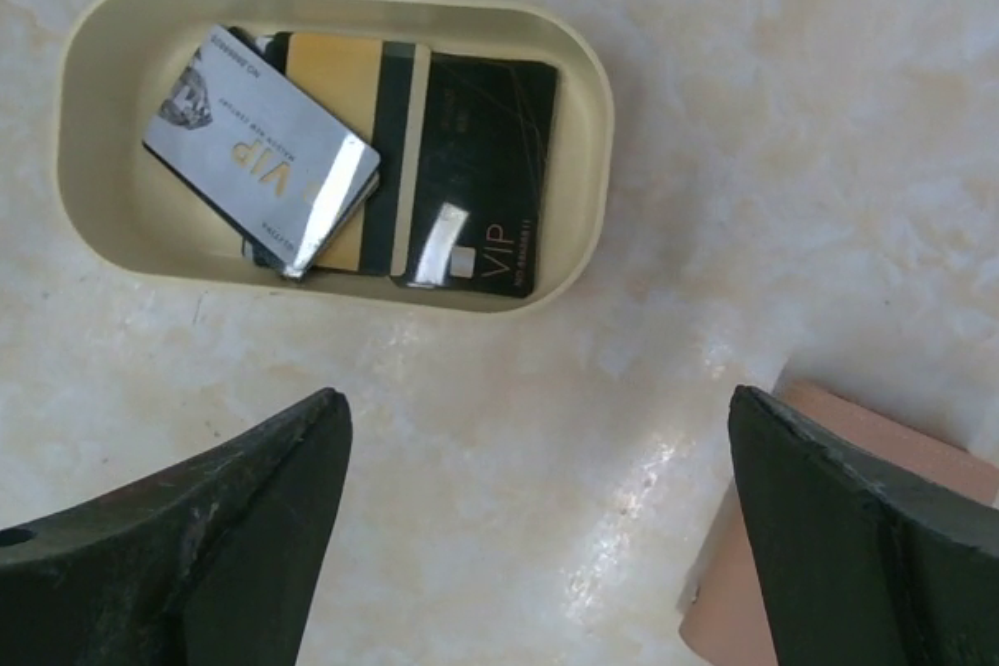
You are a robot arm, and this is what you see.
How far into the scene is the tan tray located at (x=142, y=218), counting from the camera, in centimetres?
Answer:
around 28.2 cm
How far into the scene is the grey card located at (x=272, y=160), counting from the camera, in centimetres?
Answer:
around 26.8 cm
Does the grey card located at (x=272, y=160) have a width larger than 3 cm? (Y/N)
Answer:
Y
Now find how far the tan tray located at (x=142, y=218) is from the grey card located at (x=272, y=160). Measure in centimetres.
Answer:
around 6.3 cm
